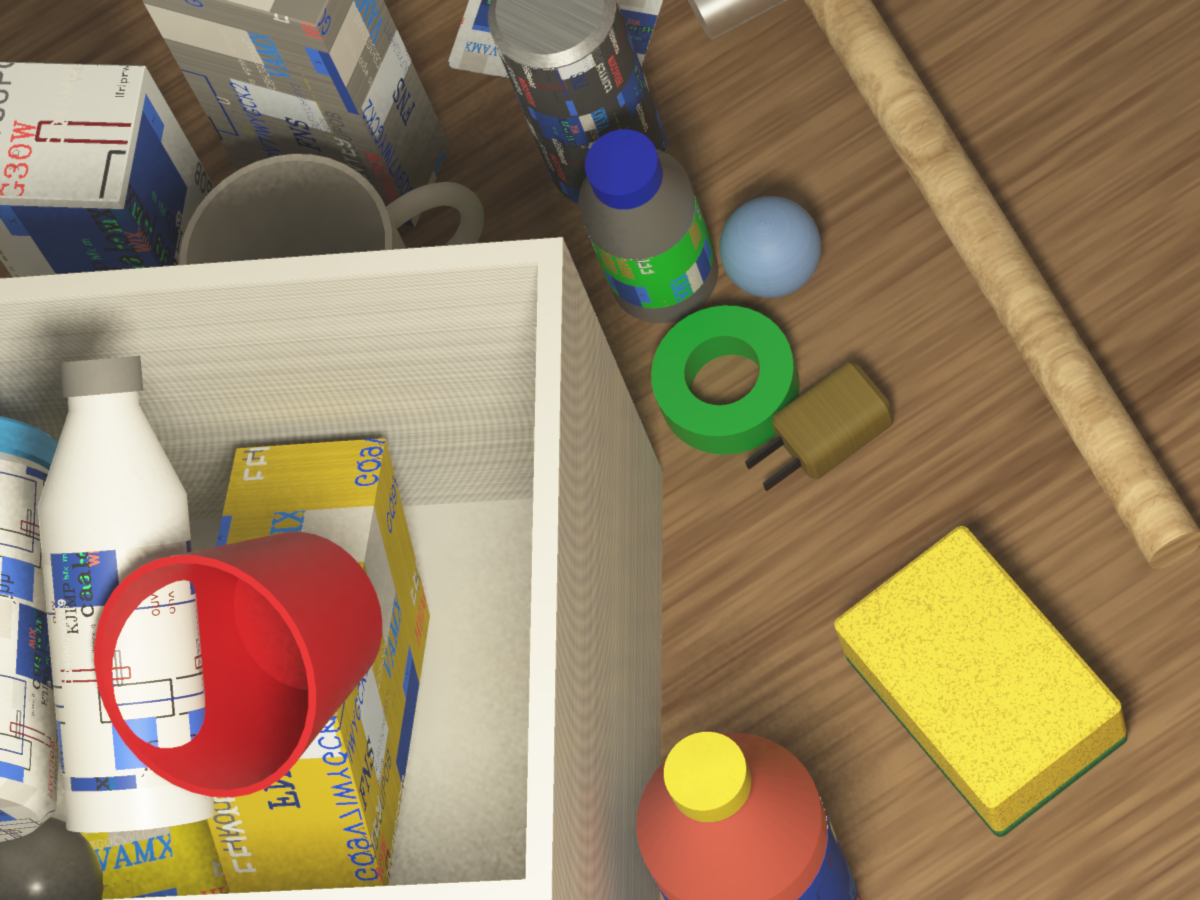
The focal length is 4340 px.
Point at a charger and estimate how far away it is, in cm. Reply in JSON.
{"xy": [827, 424], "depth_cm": 178.5}
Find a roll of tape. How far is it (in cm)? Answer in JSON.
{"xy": [710, 344], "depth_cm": 182.1}
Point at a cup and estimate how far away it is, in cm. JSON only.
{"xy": [254, 655], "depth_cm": 163.6}
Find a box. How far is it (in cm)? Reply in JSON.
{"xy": [91, 170], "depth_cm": 177.7}
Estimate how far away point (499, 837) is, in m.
1.760
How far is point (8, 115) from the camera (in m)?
1.796
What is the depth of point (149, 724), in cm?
158.4
